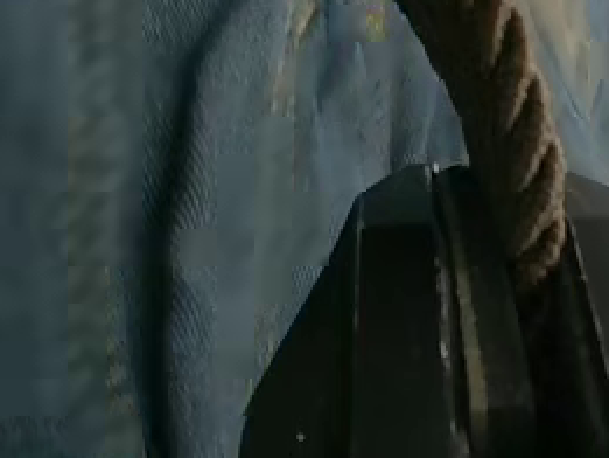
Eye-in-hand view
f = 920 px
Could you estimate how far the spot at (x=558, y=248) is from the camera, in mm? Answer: Somewhere near 68 millimeters.
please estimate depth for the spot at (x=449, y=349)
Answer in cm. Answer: That's 6.3 centimeters.
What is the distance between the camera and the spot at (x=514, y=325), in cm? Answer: About 6.6 centimeters.
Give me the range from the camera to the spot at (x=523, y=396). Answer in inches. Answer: The depth is 2.4 inches.
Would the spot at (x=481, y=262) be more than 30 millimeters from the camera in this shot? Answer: Yes
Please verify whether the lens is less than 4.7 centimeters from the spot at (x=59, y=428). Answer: No
